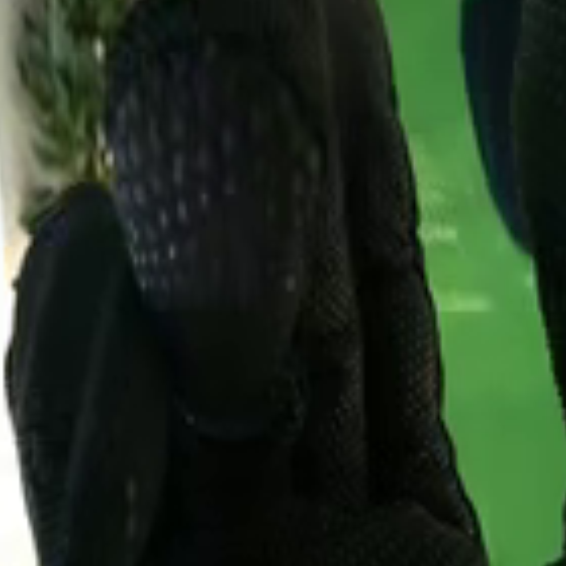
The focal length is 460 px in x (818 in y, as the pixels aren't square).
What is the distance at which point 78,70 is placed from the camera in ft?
8.704

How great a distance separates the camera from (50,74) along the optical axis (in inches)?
104.05

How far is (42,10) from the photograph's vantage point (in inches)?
104.26

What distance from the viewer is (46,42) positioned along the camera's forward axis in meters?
2.632

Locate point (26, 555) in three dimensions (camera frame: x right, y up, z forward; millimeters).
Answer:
(-1578, -942, 2781)

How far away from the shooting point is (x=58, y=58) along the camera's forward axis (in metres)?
2.593

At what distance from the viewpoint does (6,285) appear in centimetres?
256.3

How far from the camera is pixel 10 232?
260.6 cm

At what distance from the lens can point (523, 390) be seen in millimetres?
1120

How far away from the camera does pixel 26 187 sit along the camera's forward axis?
2687 millimetres
